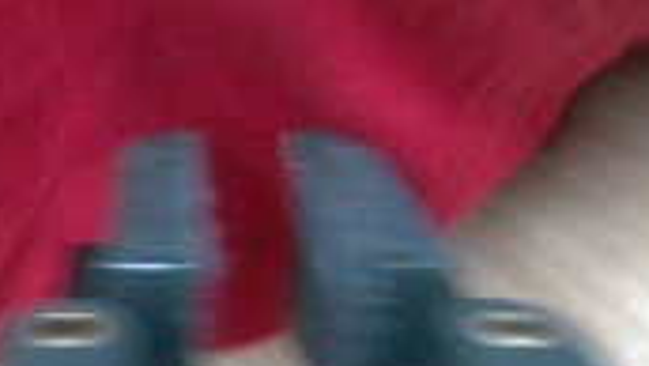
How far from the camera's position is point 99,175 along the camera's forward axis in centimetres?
11.9

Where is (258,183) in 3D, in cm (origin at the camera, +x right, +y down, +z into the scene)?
(-1.0, 0.0, 11.7)

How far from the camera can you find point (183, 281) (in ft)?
0.239

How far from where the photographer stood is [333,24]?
4.13 inches

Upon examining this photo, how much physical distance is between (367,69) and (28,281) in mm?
65

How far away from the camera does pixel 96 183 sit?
0.120 metres

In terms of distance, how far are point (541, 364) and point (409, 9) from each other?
0.180 ft

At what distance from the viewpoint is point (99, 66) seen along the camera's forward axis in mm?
112

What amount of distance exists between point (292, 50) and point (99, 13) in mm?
27

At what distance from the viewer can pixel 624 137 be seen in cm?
20.9

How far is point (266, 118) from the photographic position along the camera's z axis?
0.113 m

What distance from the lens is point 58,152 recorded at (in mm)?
119

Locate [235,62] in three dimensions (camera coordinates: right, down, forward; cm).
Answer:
(-1.2, -1.6, 10.8)

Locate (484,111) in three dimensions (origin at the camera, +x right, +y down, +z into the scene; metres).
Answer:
(0.022, -0.011, 0.125)

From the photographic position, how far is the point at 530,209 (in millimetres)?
197
